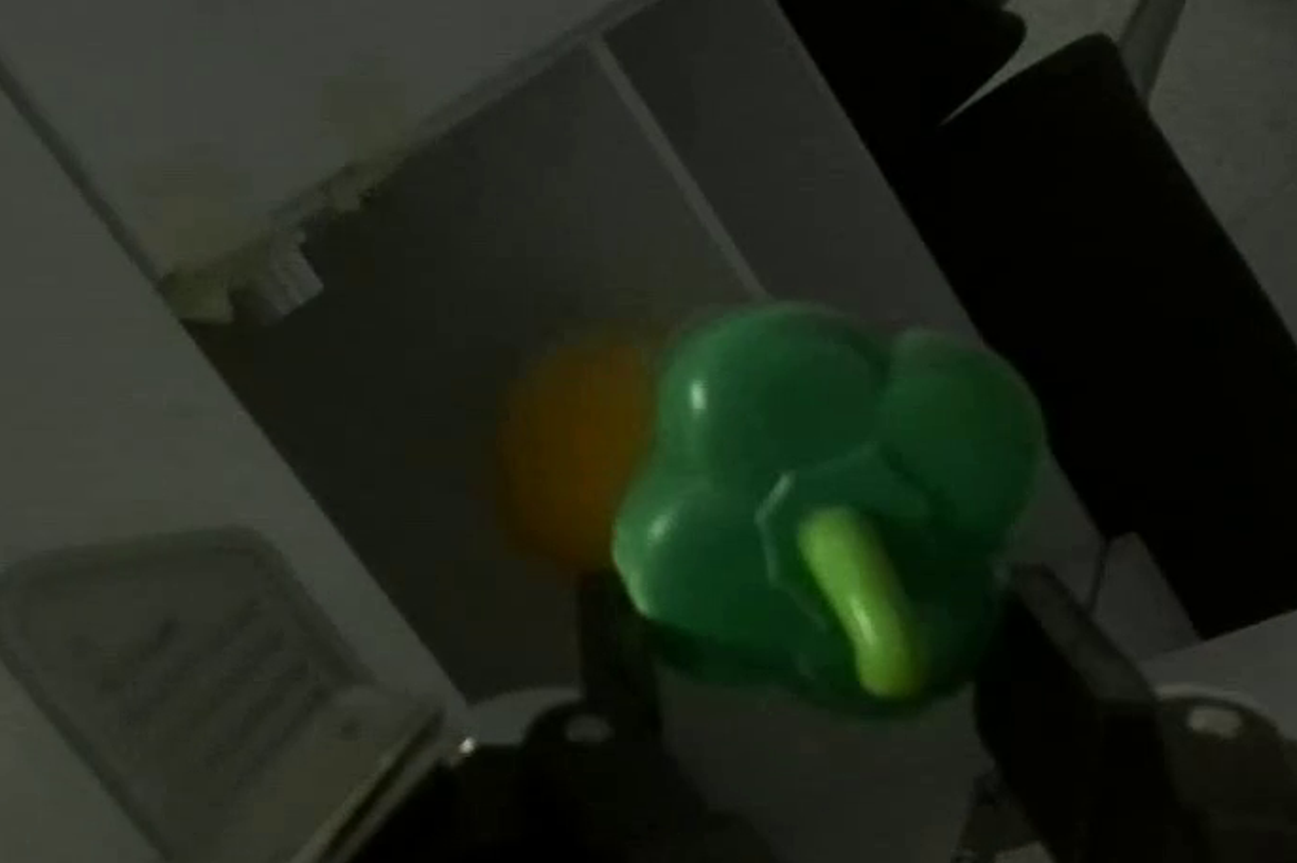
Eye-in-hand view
Operator: What distance is the green toy pepper from the camera at?
1: 14.7 centimetres 2: 30.8 centimetres
Robot: 1
Operator: Give me the width of the green toy pepper, please.
1: 0.7 centimetres 2: 1.2 centimetres 3: 2.2 centimetres 4: 4.0 centimetres
Robot: 4
